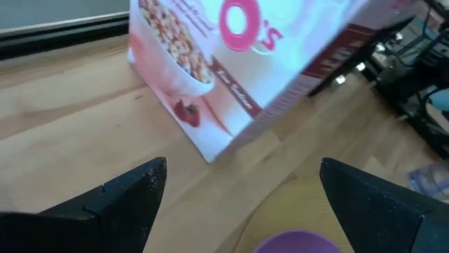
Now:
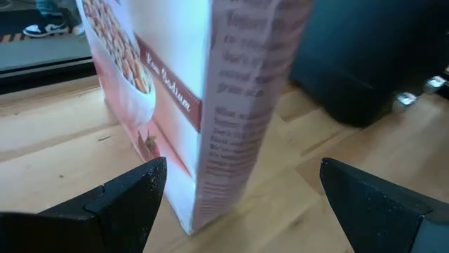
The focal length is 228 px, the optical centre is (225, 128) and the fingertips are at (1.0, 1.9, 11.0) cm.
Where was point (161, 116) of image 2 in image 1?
[211, 97]
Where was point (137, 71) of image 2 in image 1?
[198, 68]
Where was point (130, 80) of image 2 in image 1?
[185, 69]
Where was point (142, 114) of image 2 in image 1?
[190, 91]
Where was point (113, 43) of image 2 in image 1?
[173, 41]
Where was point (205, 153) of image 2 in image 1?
[251, 126]
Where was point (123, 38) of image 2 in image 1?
[193, 47]
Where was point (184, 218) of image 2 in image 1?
[209, 153]
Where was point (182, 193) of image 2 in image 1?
[215, 140]
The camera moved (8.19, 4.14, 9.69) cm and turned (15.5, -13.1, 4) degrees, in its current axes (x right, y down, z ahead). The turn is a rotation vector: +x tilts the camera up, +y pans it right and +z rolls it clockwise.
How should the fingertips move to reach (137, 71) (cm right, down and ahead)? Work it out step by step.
In image 1: (198, 68)
Lens distortion: small
With the camera's turn undone = (198, 68) rotated by (-15.5, 13.1, -4) degrees = (249, 131)
Disparity in x = 249 - 137 = 112 px
Pixels from centre = 249 - 225 = 24 px
Depth = (focal length · move right - pixels from centre · move ahead) / disparity = (228 · 8.19 - 24 · 9.69) / 112 = (1867.32 - 232.56) / 112 = 1634.76 / 112 = 14.6 cm
Right of the camera = (x - centre x) · depth / focal length = (137 - 225) · 14.6 / 228 = -5.6 cm
Down from the camera = (y - centre y) · depth / focal length = (71 - 128) · 14.6 / 228 = -3.6 cm
From the fingertips = (right, down, depth) - fingertips = (-5.6, -3.6, 14.6) - (1.0, 1.9, 11.0) = (-6.6, -5.5, 3.6) cm
Between the fingers? no
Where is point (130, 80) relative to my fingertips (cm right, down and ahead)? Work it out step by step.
In image 1: (185, 69)
Lens distortion: small
With the camera's turn undone = (185, 69) rotated by (-15.5, 13.1, -4) degrees = (237, 134)
Disparity in x = 237 - 130 = 107 px
Pixels from centre = 237 - 225 = 12 px
Depth = (focal length · move right - pixels from centre · move ahead) / disparity = (228 · 8.19 - 12 · 9.69) / 107 = (1867.32 - 116.28) / 107 = 1751.04 / 107 = 16.4 cm
Right of the camera = (x - centre x) · depth / focal length = (130 - 225) · 16.4 / 228 = -6.8 cm
Down from the camera = (y - centre y) · depth / focal length = (80 - 128) · 16.4 / 228 = -3.5 cm
From the fingertips = (right, down, depth) - fingertips = (-6.8, -3.5, 16.4) - (1.0, 1.9, 11.0) = (-7.8, -5.4, 5.4) cm
Between the fingers? no
